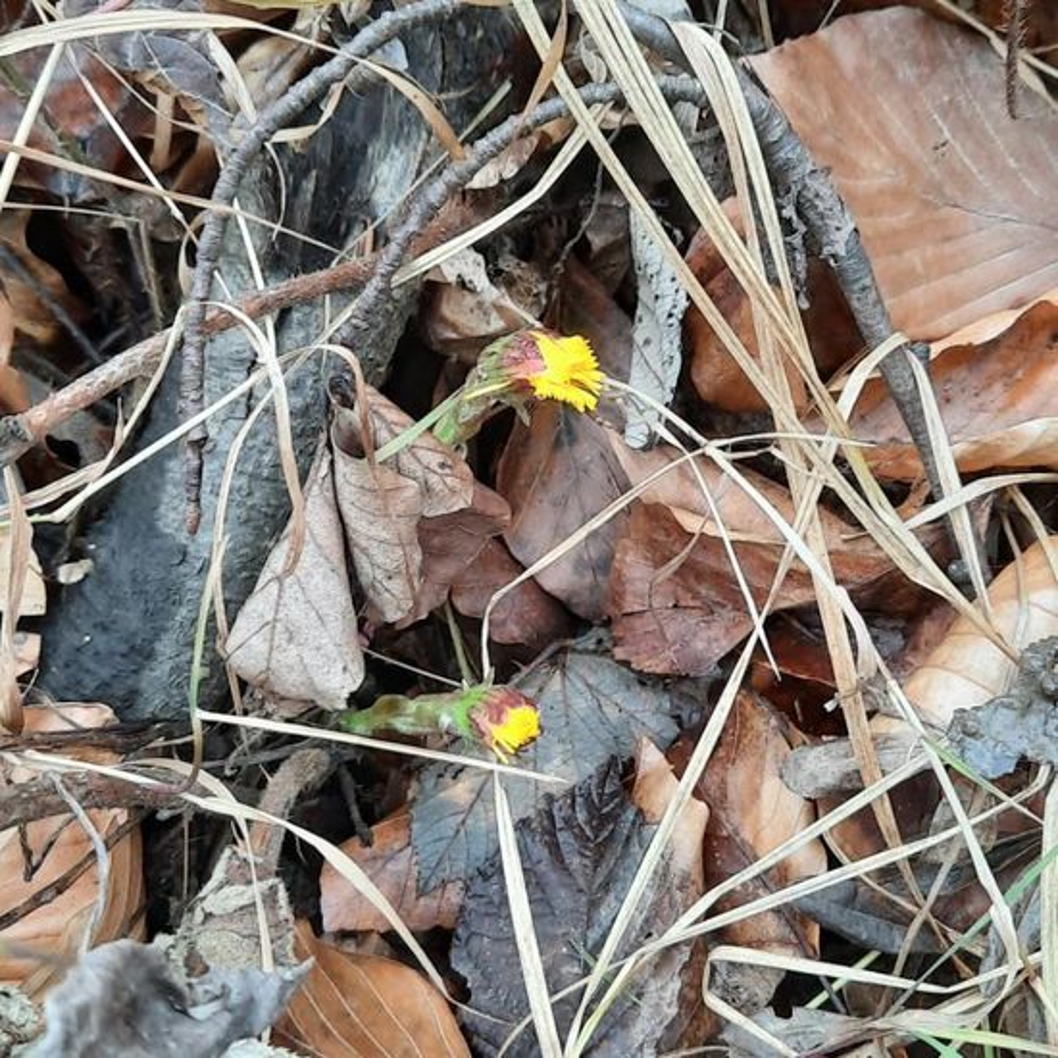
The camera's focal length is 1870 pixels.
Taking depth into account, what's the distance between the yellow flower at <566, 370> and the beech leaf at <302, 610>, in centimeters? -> Roughly 5.8 cm in a straight line.
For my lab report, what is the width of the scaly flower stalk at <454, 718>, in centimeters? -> 0.7 cm
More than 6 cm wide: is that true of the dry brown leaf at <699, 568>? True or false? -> False.
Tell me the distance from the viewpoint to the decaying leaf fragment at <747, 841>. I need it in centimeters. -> 31.5 cm.
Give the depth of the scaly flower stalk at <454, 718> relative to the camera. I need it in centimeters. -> Roughly 30.3 cm from the viewpoint.
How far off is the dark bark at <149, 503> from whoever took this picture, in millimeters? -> It's roughly 319 mm from the lens.
